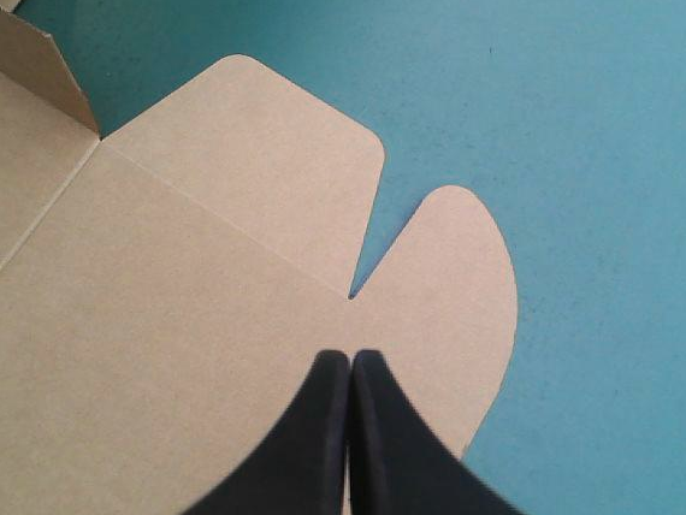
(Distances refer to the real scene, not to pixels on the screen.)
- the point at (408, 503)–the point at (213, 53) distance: 359 mm
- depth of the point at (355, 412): 97 mm
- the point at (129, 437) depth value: 333 mm
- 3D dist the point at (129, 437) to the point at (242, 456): 63 mm
